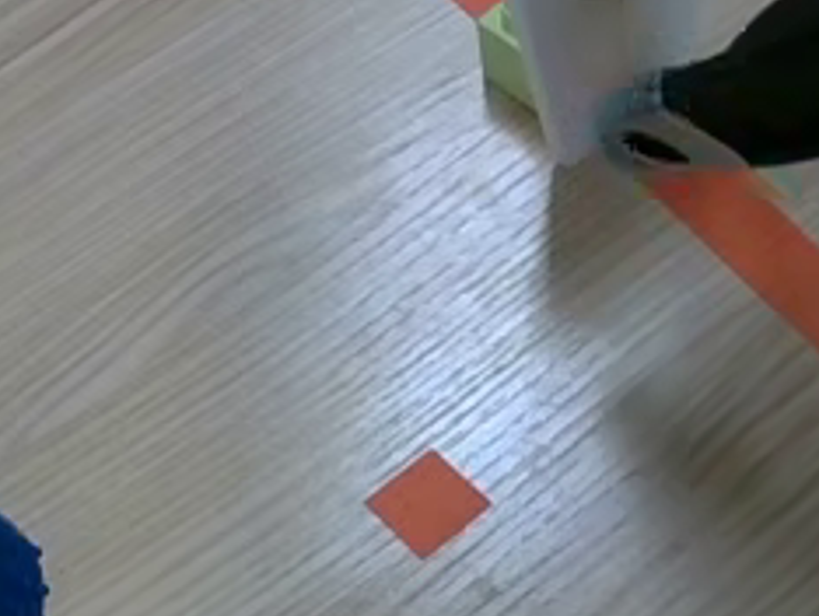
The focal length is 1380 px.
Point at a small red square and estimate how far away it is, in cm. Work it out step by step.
Location: (432, 498)
Edge pixels: (401, 472), (458, 534)
Size in the image = sqrt((458 - 401)^2 + (534 - 472)^2) = 84 px
Real size ≈ 1.9 cm
Depth = focal length * real size / size in the image = 1380 * 1.9 / 84 = 31.2 cm
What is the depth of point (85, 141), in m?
0.354
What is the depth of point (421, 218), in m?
0.336
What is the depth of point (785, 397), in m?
0.310
